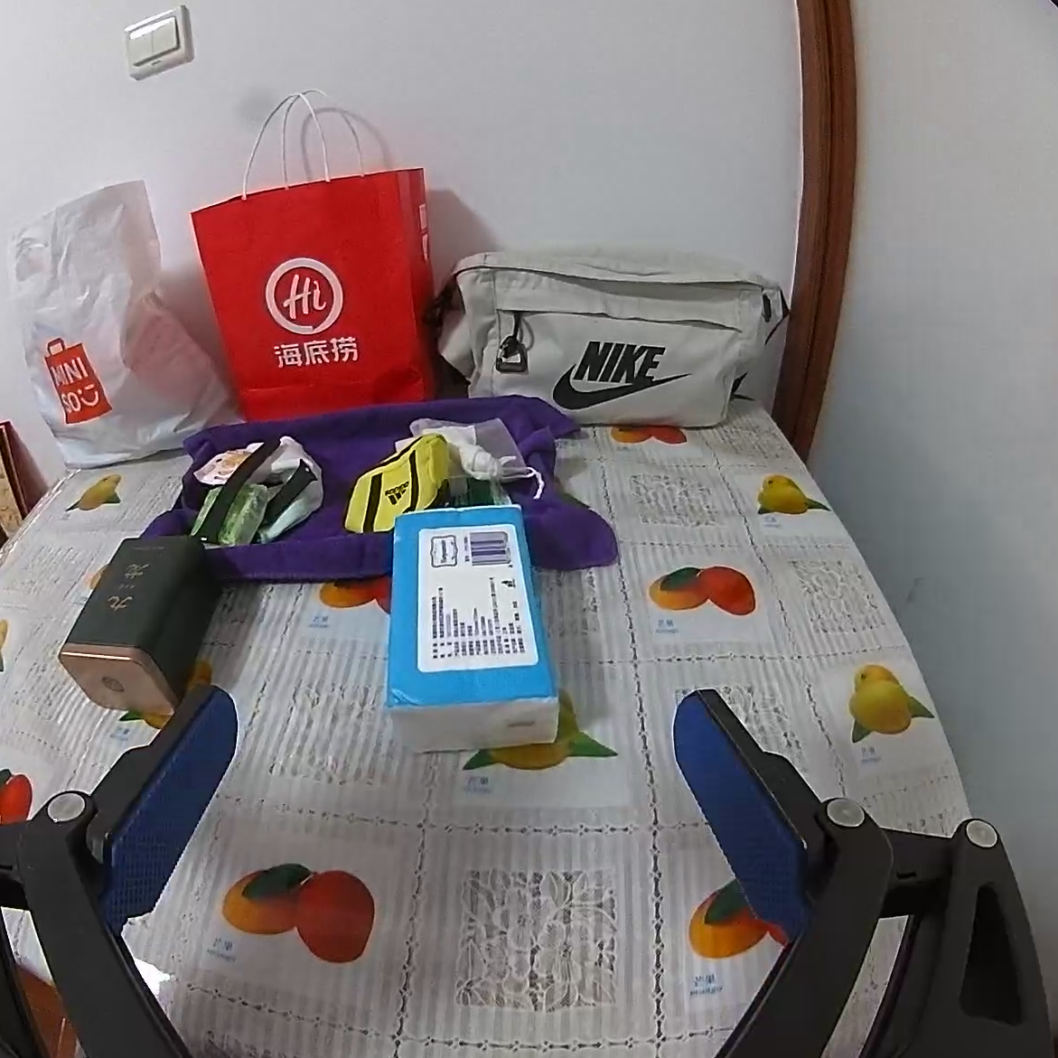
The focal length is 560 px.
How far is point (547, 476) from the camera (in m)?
0.452
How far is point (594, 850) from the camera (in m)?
0.253
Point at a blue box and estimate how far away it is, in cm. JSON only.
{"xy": [472, 678], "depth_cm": 28.2}
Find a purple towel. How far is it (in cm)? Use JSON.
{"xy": [567, 531], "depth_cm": 41.1}
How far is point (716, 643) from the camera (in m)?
0.349
